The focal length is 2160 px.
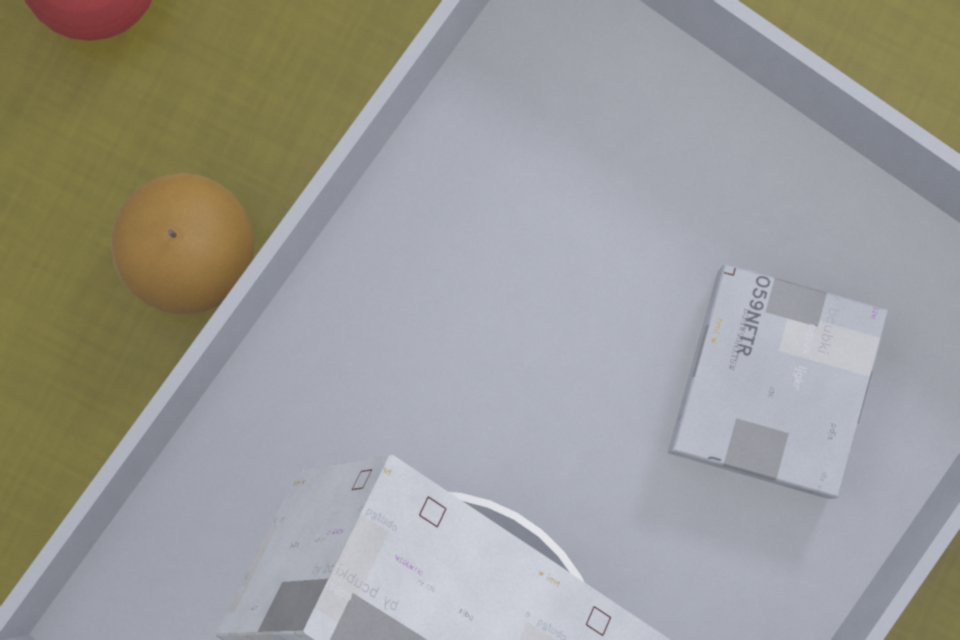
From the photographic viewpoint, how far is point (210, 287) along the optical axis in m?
0.922

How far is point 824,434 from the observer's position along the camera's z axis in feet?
3.051

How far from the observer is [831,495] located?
92.8 centimetres

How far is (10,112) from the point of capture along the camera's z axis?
38.40 inches

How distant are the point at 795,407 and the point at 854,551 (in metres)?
0.074

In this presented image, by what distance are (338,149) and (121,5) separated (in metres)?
0.122

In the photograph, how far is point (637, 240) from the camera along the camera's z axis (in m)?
0.967

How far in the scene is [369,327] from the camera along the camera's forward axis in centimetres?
96.3

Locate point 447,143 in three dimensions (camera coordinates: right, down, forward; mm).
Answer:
(-15, -79, 971)

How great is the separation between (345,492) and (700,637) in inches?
8.75

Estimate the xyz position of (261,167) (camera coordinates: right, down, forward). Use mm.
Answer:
(-98, -69, 973)

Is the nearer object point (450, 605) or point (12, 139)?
point (450, 605)

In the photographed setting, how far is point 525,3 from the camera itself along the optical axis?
0.978 m

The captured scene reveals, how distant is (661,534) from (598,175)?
16.3 cm

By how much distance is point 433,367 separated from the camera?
3.153 feet

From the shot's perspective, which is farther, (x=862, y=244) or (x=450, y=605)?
(x=862, y=244)

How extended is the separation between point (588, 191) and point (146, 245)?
7.85 inches

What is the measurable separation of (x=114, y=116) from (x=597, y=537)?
0.288 m

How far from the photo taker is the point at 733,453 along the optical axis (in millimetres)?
929

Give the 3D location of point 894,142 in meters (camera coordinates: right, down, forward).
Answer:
(0.177, -0.076, 0.921)
